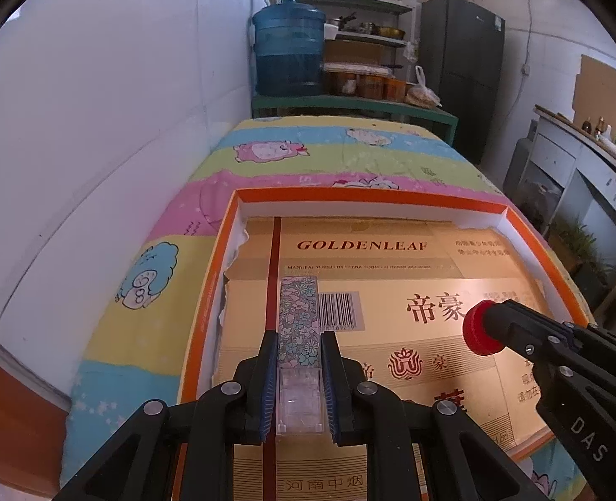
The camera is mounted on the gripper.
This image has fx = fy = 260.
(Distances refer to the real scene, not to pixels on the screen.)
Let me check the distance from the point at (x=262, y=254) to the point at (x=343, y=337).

3.6 inches

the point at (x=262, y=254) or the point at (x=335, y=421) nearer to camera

the point at (x=335, y=421)

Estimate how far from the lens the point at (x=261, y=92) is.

33.3 inches

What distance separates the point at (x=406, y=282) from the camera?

7.0 inches

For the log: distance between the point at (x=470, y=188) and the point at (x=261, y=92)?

32.9 inches

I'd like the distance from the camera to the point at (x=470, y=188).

13.1 inches

